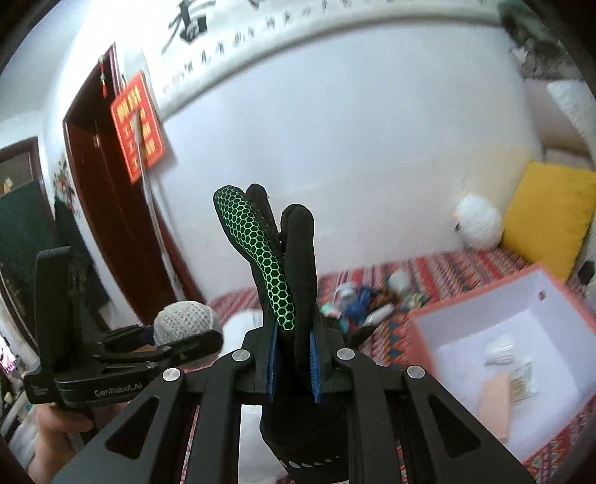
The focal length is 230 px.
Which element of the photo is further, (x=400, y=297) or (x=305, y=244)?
(x=400, y=297)

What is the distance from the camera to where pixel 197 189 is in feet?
3.05

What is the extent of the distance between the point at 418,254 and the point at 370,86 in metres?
0.62

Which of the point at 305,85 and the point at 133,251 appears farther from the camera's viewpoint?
the point at 133,251

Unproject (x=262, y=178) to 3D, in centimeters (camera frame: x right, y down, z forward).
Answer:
(-11.7, -28.1, 83.0)

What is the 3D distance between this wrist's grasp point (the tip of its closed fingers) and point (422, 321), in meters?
0.34

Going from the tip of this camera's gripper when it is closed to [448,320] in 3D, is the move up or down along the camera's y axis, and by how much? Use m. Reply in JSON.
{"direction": "down", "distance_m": 0.093}

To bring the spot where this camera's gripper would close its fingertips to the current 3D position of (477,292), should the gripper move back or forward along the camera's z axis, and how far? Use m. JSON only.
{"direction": "forward", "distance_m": 0.200}

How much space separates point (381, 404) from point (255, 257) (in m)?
0.09

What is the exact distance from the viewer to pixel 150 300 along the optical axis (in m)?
1.50

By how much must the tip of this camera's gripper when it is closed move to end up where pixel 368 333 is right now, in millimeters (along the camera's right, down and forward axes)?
(180, 157, 381)

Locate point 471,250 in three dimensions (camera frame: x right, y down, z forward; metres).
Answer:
(0.631, -0.009, 0.632)

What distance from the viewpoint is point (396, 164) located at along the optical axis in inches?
26.41

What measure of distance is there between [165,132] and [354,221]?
937mm

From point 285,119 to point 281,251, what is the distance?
2.498ft

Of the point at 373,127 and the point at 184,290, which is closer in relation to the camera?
the point at 373,127

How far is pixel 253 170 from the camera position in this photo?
82.6 cm

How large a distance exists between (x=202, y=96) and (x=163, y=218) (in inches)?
25.32

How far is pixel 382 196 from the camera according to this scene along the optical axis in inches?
28.65

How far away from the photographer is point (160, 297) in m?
1.46

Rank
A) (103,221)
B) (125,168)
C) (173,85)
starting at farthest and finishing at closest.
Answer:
(103,221)
(125,168)
(173,85)

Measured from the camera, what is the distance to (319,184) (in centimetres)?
77.8

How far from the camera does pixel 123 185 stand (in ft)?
3.73

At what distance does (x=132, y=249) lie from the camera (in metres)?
1.32

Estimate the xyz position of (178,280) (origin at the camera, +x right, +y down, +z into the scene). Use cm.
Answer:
(-59.9, 14.4, 109.2)

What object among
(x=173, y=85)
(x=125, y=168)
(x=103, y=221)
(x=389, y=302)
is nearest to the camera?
(x=389, y=302)

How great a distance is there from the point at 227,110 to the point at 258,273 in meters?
0.89
